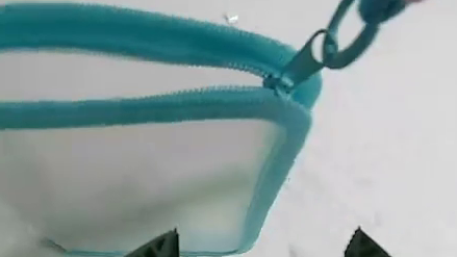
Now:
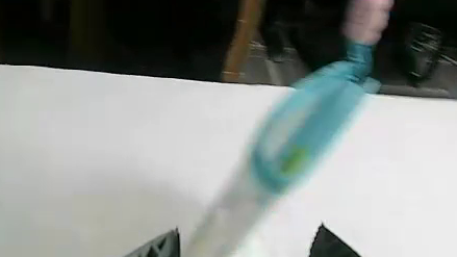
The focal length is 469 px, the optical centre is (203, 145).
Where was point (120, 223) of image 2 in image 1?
[41, 68]
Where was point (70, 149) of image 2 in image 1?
out of view
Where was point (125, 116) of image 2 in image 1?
out of view
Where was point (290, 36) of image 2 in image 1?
out of view
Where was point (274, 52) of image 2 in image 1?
out of view
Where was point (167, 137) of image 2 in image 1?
out of view
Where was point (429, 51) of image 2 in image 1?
out of view
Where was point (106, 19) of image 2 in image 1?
out of view
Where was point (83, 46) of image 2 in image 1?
out of view
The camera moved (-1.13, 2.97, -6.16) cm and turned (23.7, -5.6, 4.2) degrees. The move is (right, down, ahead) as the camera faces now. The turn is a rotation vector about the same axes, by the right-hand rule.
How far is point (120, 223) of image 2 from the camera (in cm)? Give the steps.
In image 1: (41, 68)
Lens distortion: small
Without the rotation = (41, 68) rotated by (-23.7, 5.6, -4.2) degrees = (90, 275)
Parallax in y = 275 - 223 = 52 px
Pixels from centre = 275 - 145 = 130 px
Depth = (focal length × move down - pixels from centre × move ahead) / parallax = (469 × 2.97 - 130 × (-6.16)) / 52 = (1392.93 - (-800.8)) / 52 = 2193.73 / 52 = 42.2 cm
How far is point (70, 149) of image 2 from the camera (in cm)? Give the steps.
In image 1: out of view, so can't triangulate
Estimated depth ≈ 47.8 cm
